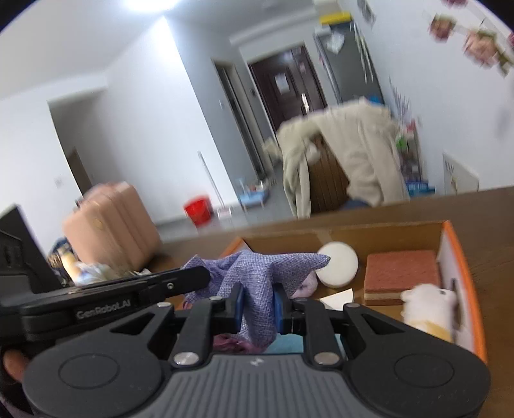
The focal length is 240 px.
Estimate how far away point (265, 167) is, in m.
4.042
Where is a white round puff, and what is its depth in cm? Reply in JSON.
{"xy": [337, 264], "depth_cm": 29.7}
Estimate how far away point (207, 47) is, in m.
2.634
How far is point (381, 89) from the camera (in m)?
2.041
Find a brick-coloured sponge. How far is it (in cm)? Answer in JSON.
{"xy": [401, 272], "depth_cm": 25.5}
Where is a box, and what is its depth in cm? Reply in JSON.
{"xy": [460, 258], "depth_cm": 18.2}
